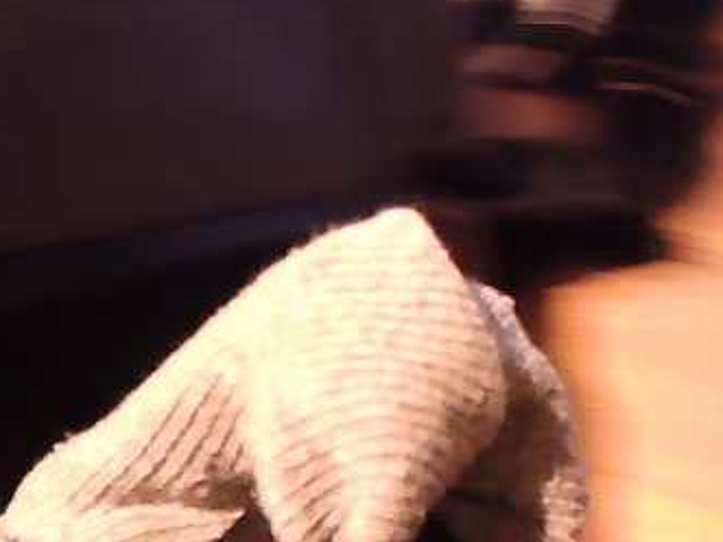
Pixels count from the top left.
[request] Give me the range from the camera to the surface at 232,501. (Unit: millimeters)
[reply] about 115 mm
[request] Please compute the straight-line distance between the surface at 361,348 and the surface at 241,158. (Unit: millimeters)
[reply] about 167 mm
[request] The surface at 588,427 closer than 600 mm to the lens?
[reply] yes
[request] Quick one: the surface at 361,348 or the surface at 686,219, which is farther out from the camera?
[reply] the surface at 686,219
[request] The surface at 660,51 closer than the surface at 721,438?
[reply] no
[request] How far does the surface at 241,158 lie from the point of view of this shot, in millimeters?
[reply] about 265 mm
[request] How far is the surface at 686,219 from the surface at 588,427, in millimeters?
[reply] about 121 mm
